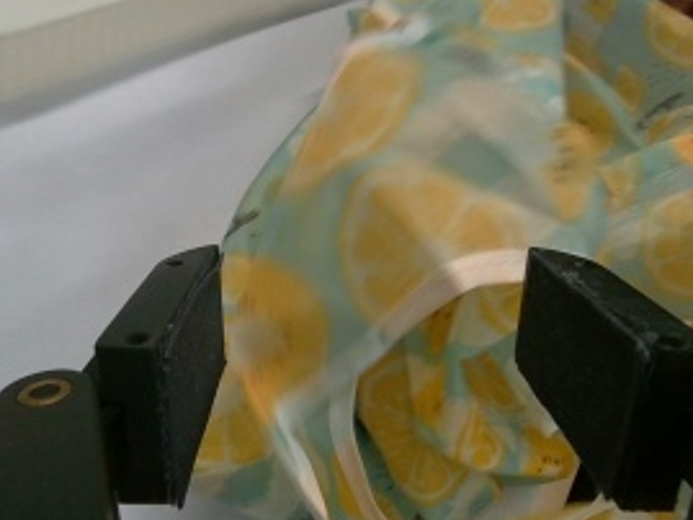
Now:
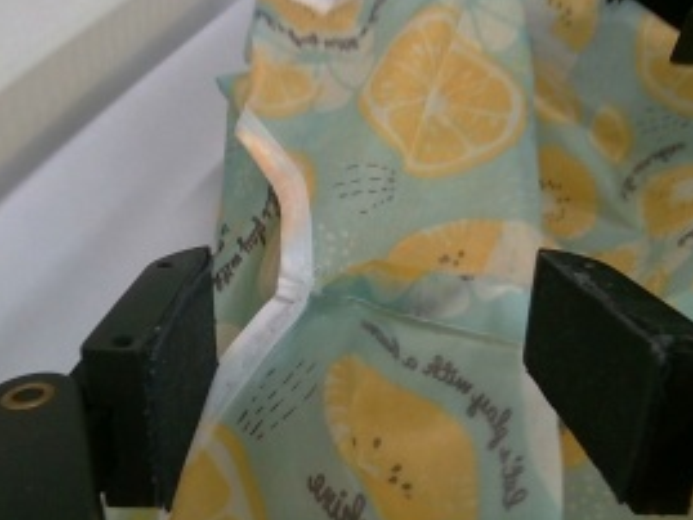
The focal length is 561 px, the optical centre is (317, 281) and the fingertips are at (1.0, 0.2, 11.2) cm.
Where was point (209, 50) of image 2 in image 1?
[326, 20]
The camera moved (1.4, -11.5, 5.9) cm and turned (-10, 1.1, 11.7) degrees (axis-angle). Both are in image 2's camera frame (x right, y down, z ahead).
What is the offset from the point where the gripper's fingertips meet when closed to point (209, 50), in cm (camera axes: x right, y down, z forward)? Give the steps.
Match in image 1: (326, 20)
Lens distortion: small
With the camera's turn undone = (326, 20) rotated by (10, -1.1, -11.7) degrees = (246, -105)
Shift in y = -105 - 50 = -155 px
Pixels from centre = -105 - 281 = -386 px
Depth = (focal length * move down - pixels from centre * move ahead) / shift = (561 * (-11.5) - (-386) * 5.9) / (-155) = (-6451.5 - (-2277.4)) / (-155) = -4174.1 / (-155) = 26.9 cm
Right of the camera = (x - centre x) * depth / focal length = (209 - 317) * 26.9 / 561 = -5.2 cm
Down from the camera = (y - centre y) * depth / focal length = (50 - 281) * 26.9 / 561 = -11.1 cm
From the fingertips = (right, down, depth) - fingertips = (-5.2, -11.1, 26.9) - (1.0, 0.2, 11.2) = (-6.2, -11.3, 15.7) cm
Would the fingertips close on that exact spot? no
